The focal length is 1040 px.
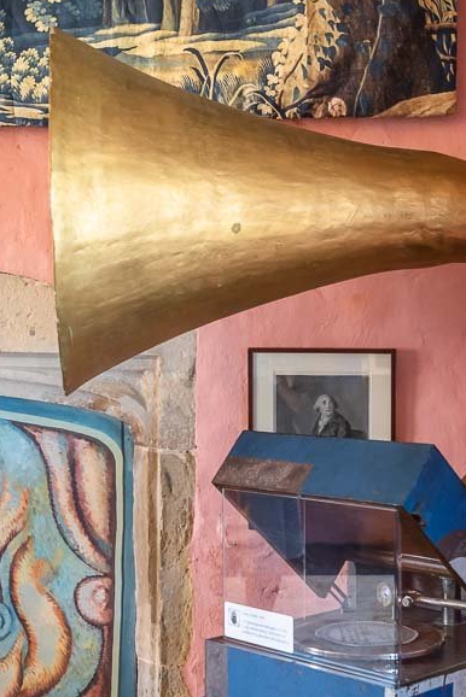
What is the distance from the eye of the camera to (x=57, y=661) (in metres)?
2.48

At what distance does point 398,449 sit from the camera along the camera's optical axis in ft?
5.22

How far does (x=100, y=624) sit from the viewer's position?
246 centimetres

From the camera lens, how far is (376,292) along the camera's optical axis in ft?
7.56

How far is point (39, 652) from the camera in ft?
8.14

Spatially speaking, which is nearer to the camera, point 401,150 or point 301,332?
point 401,150

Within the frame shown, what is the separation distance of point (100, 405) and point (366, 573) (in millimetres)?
950

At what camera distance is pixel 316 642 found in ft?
5.46

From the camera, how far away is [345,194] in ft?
5.61

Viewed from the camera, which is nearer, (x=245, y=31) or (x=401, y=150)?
(x=401, y=150)

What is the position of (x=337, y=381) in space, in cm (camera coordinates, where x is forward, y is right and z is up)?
(229, 23, -7)

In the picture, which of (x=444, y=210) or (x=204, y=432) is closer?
(x=444, y=210)

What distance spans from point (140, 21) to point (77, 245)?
97cm

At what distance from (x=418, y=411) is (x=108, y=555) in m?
0.80

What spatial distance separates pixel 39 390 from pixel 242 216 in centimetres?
98

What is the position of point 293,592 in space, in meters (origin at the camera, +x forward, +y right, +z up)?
(1.74, 0.10, -0.41)

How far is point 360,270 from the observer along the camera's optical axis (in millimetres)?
1777

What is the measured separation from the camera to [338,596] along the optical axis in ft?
5.67

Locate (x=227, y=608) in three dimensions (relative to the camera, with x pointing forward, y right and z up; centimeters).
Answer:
(178, -1, -45)

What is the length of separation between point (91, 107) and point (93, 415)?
1.00m

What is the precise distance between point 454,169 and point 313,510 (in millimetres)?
638
